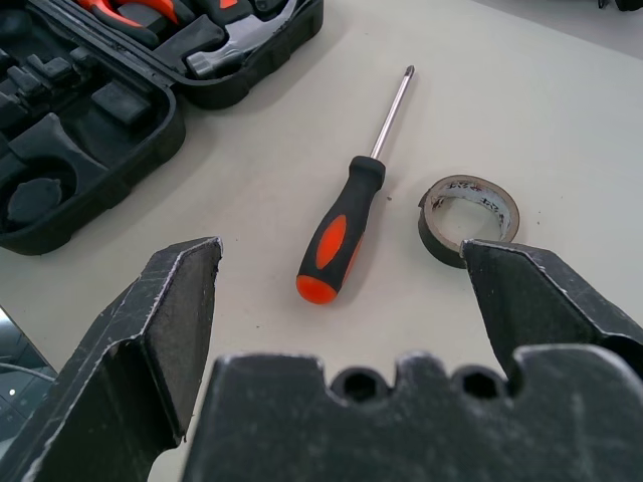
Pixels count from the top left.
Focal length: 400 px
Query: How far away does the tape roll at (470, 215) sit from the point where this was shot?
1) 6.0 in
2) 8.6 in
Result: 2
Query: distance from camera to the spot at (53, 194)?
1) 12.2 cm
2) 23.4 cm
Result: 2
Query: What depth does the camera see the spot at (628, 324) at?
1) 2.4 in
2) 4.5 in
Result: 1
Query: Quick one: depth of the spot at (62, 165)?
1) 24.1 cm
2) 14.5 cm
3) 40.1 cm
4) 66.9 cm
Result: 1
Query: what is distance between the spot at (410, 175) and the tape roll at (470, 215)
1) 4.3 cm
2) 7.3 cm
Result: 1
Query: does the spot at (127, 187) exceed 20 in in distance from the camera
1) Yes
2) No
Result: 2
